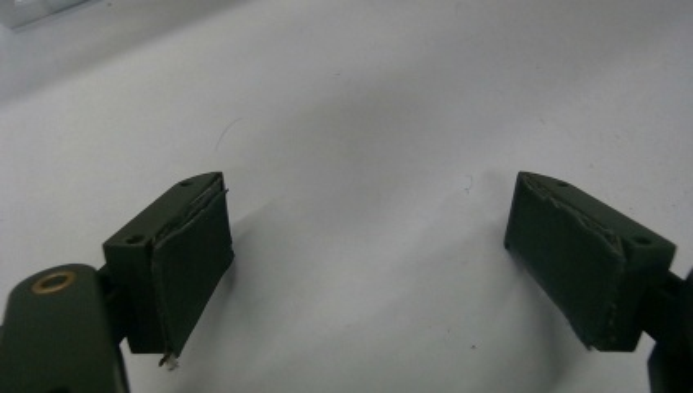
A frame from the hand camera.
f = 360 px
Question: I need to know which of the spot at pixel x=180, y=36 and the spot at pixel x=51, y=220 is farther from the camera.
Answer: The spot at pixel x=180, y=36

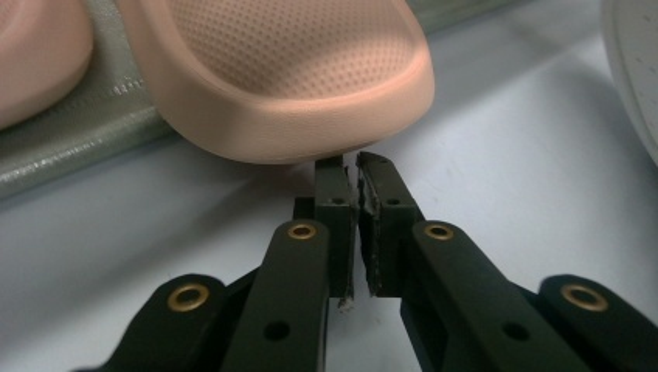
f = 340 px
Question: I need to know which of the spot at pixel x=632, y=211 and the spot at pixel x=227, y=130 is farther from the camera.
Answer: The spot at pixel x=632, y=211

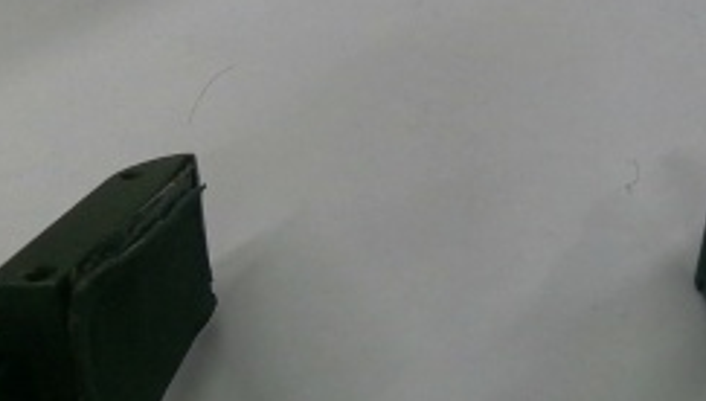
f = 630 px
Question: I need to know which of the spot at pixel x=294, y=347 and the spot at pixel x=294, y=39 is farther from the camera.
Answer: The spot at pixel x=294, y=39

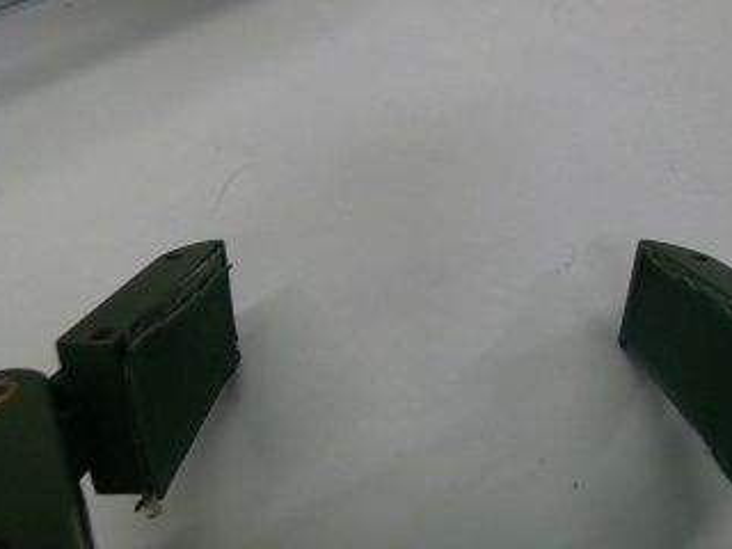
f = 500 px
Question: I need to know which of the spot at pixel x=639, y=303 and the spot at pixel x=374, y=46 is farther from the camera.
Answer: The spot at pixel x=374, y=46

